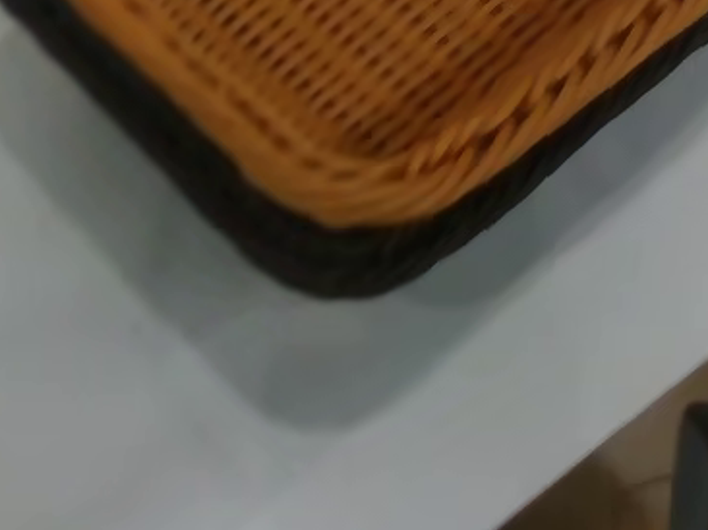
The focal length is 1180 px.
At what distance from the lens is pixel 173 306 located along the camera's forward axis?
429 mm

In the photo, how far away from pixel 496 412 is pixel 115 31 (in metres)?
0.21

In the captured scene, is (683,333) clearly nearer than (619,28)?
No

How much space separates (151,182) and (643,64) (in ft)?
0.63

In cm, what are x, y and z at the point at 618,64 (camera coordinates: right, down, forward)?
(6.8, -5.2, 30.7)

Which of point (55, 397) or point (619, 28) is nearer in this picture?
point (619, 28)

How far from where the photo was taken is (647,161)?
1.544 feet

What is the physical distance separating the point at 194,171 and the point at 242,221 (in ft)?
0.07

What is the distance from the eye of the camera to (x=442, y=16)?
0.41 m

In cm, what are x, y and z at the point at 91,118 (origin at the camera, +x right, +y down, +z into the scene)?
(-10.2, -5.7, 45.6)

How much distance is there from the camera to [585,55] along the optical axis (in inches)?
12.19

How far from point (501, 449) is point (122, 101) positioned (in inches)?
7.11

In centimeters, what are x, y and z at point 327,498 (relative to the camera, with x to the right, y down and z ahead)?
(-0.9, 8.0, 40.7)

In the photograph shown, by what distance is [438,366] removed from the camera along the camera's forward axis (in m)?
0.43

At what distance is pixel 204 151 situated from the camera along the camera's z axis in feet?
1.10

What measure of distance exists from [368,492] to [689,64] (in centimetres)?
22.3

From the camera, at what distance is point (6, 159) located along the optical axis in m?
0.45

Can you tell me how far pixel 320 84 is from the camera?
0.39 m

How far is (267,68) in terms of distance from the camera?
1.280 feet

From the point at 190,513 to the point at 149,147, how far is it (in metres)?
0.13

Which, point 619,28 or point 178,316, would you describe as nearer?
point 619,28
